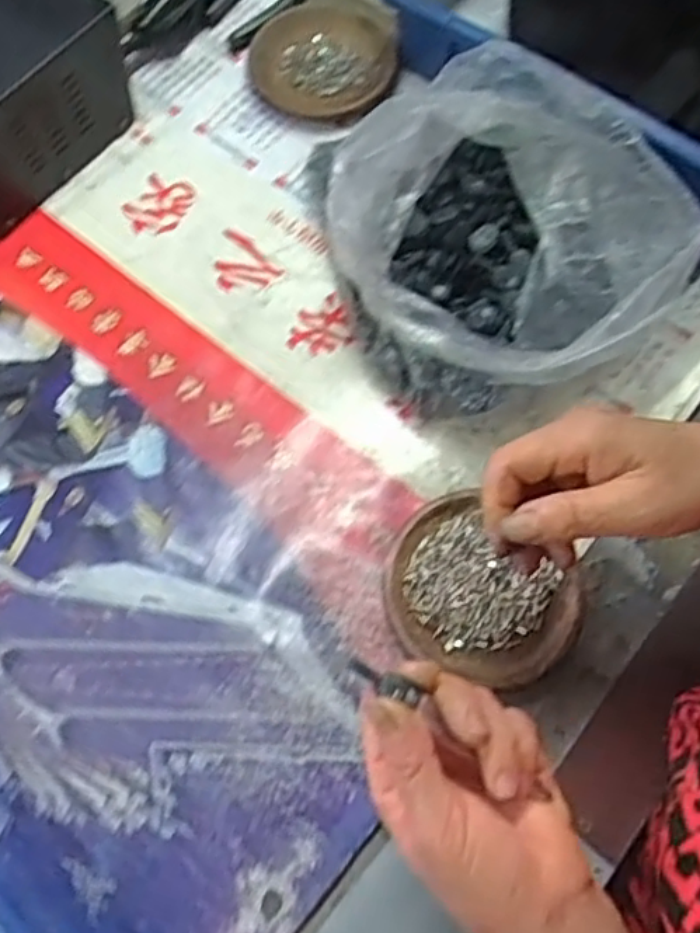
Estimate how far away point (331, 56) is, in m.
0.662
